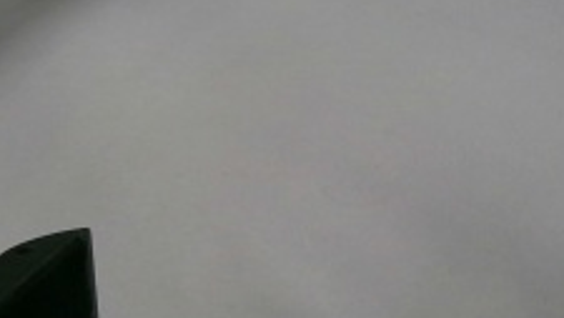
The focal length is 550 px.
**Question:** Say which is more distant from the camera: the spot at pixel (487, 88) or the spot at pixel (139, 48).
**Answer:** the spot at pixel (139, 48)

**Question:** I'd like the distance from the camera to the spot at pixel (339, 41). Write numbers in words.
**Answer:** eleven inches

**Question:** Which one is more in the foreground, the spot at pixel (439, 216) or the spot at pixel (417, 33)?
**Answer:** the spot at pixel (439, 216)

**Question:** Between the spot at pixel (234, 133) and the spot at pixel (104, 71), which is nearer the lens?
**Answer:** the spot at pixel (234, 133)

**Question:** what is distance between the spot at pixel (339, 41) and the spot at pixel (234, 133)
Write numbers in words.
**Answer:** three inches

